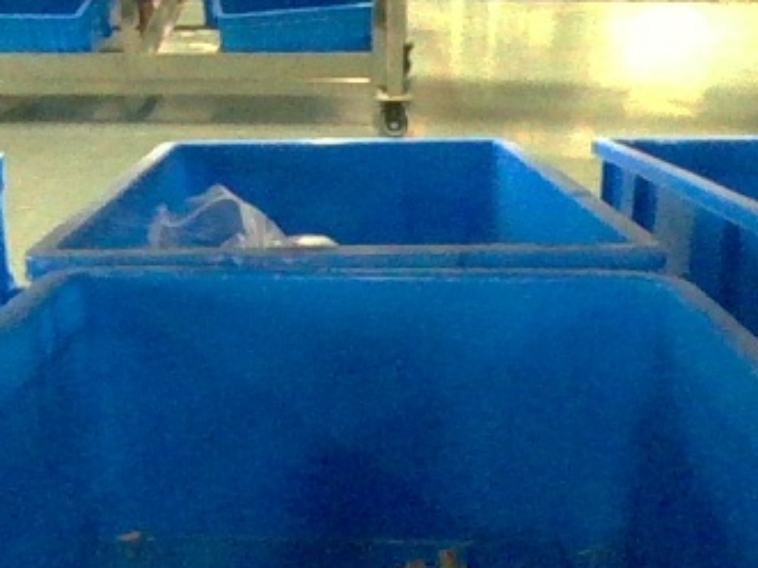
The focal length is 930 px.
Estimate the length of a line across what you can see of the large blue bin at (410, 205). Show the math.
Actual size ≈ 34.0 cm
Opposite edges: (96, 209), (602, 203)
Size in the image = sqrt((602 - 96)^2 + (209 - 203)^2) = 506 px
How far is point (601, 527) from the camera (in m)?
0.49
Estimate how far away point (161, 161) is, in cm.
82.9
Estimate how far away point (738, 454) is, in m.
0.35
